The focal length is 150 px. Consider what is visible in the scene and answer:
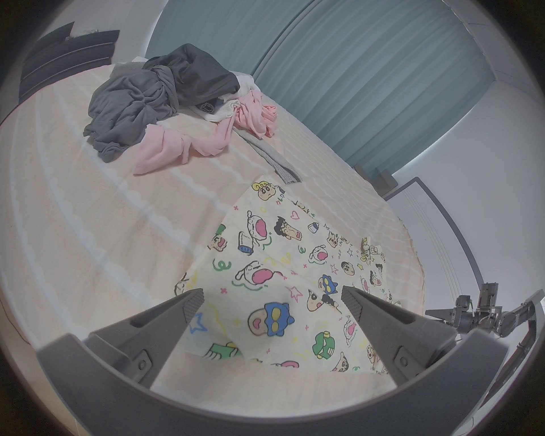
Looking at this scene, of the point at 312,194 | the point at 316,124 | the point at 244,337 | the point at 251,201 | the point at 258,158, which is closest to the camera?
the point at 244,337

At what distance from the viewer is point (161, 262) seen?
5.24 inches

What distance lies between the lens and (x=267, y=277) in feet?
0.597

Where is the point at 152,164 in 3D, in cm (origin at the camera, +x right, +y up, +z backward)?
(-16.7, 7.6, -16.4)

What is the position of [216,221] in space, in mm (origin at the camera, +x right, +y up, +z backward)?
(-78, -5, -198)

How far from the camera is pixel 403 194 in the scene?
1080mm

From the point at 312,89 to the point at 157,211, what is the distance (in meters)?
1.480

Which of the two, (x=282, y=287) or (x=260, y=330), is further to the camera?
(x=282, y=287)

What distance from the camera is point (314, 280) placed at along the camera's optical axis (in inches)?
9.11

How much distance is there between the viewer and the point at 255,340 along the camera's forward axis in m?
0.116

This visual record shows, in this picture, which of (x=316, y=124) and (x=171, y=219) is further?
(x=316, y=124)

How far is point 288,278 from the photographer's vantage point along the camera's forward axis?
0.649 feet

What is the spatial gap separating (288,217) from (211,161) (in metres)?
0.185

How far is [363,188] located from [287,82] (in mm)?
1107

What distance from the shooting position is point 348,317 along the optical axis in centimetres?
20.9

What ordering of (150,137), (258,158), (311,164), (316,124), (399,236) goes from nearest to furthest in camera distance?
1. (150,137)
2. (258,158)
3. (311,164)
4. (399,236)
5. (316,124)

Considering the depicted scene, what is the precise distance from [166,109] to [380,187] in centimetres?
170.9

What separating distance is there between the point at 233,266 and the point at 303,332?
12.6 cm

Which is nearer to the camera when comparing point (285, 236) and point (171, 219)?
point (171, 219)

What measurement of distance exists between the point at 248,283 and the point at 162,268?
99 mm

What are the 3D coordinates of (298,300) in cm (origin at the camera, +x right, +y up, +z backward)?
(3.5, -10.7, -17.5)

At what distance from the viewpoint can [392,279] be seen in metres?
0.452

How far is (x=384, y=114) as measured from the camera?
953mm
